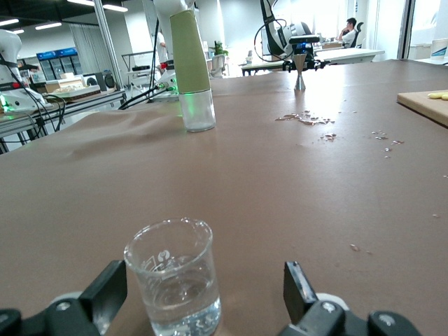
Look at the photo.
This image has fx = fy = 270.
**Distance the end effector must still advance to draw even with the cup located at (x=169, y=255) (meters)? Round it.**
0.01

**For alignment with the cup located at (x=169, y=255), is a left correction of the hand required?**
Yes

